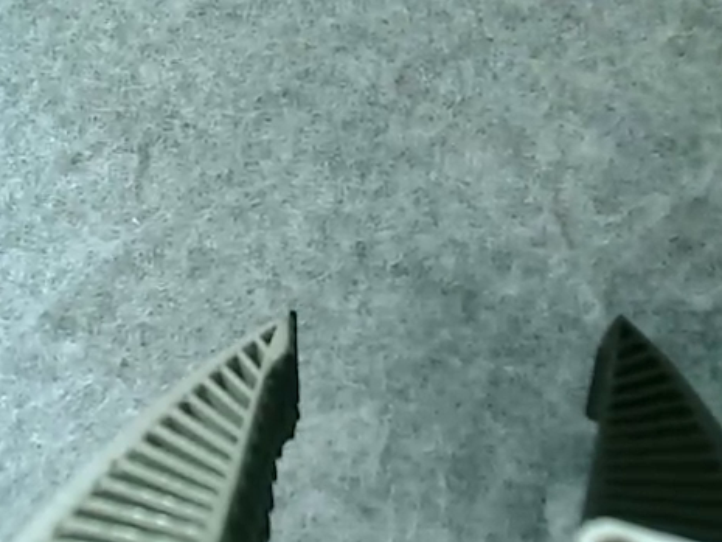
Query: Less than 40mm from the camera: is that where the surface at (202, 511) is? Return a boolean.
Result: false
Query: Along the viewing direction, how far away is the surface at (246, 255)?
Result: 187mm
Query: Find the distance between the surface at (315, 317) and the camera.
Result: 180mm
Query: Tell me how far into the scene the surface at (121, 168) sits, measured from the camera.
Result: 197mm
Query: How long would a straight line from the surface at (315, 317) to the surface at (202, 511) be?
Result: 100mm
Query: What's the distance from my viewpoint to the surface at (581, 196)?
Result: 174mm
